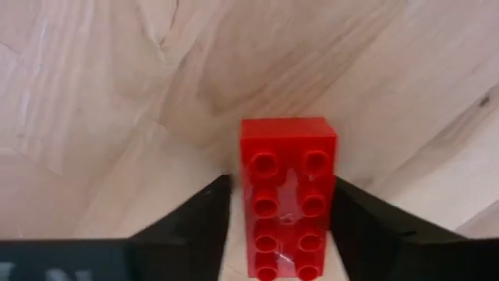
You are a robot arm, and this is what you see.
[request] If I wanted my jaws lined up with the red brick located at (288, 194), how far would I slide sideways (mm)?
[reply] right 2 mm
